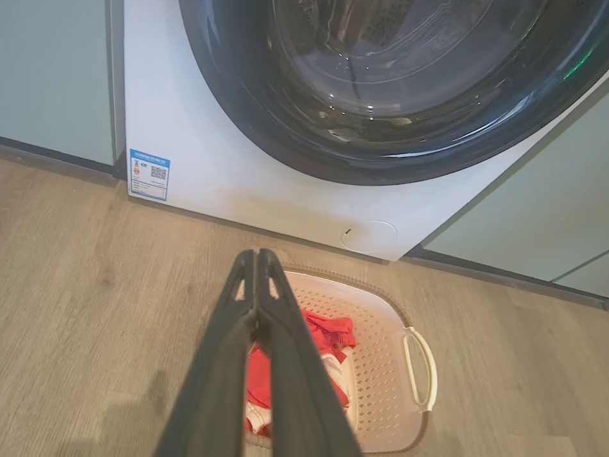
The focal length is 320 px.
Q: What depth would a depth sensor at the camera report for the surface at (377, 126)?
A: 45.1 centimetres
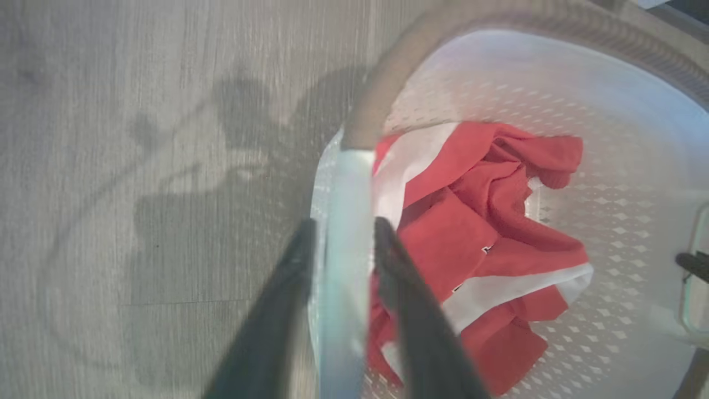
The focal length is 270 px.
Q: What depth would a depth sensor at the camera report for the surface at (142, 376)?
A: 20.1 centimetres
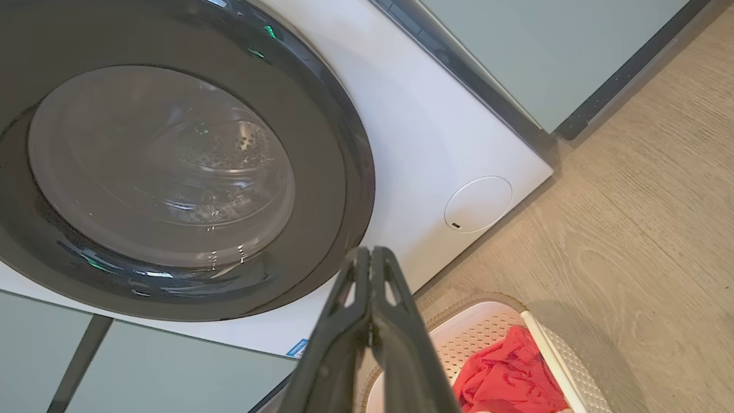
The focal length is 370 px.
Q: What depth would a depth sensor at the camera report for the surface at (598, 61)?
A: 48.1 centimetres
